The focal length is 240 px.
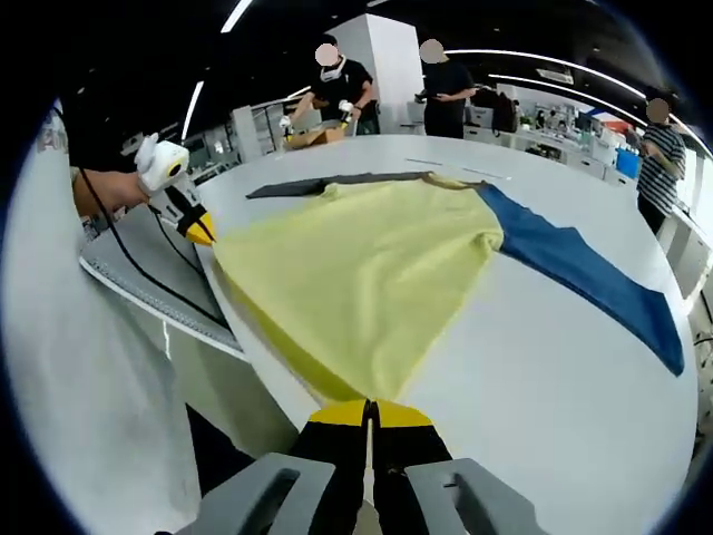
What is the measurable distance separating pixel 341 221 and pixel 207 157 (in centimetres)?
619.6

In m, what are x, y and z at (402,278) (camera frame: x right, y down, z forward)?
(0.034, -0.008, 0.214)

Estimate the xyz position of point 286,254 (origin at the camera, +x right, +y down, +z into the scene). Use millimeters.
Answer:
(-95, -39, 275)

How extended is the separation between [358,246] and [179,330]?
0.20m

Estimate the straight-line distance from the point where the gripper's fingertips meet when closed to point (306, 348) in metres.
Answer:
0.07

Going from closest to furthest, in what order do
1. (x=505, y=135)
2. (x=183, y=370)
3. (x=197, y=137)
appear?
(x=183, y=370)
(x=505, y=135)
(x=197, y=137)

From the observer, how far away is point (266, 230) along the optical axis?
325mm

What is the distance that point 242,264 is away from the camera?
0.27 m

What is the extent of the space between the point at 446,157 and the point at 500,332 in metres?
0.61

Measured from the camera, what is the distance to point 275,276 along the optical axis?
24.5 centimetres

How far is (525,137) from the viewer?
156.8cm

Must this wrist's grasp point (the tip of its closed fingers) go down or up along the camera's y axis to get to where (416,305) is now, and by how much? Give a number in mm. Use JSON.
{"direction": "up", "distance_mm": 40}

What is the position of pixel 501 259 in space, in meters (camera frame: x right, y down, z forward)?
(0.146, -0.030, 0.221)

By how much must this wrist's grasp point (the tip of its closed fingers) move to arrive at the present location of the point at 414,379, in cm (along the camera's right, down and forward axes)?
(2.2, 0.7, 2.0)

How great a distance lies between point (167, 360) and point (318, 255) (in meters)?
0.19

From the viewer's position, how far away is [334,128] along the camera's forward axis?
4.021ft

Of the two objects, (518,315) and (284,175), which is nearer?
(518,315)

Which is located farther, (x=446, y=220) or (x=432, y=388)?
(x=446, y=220)

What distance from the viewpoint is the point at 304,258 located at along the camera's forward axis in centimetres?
26.4

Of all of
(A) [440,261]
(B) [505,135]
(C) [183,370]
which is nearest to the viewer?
(C) [183,370]

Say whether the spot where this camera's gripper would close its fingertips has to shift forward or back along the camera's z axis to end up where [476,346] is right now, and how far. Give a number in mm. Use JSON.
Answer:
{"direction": "forward", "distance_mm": 29}

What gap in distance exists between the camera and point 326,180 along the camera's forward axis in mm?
507

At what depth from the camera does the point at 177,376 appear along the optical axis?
12.4 cm

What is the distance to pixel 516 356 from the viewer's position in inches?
5.60

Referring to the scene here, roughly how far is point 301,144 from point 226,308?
1.39 m

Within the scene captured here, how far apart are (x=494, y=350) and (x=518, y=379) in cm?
3.0

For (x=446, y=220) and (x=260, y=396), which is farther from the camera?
(x=446, y=220)
